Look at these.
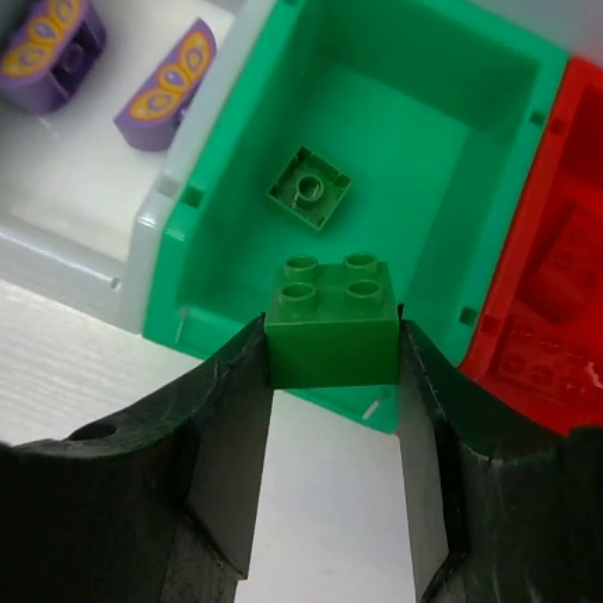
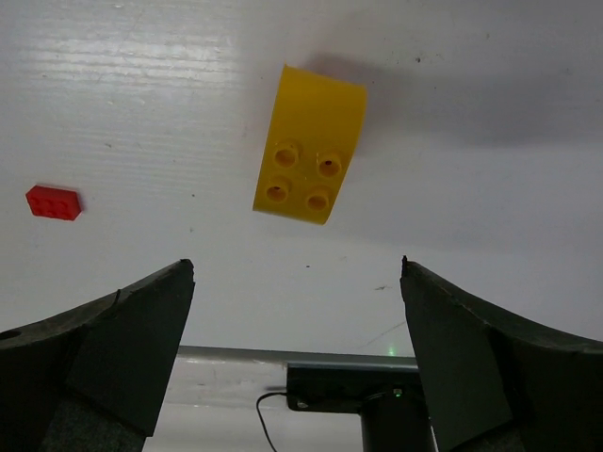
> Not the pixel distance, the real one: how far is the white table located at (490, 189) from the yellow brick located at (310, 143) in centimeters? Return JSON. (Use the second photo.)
{"value_cm": 12.9}
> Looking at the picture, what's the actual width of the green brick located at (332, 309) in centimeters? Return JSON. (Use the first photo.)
{"value_cm": 3.1}
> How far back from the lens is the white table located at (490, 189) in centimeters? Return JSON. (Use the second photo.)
{"value_cm": 21.0}
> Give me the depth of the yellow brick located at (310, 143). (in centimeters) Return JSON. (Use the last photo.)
{"value_cm": 13.2}
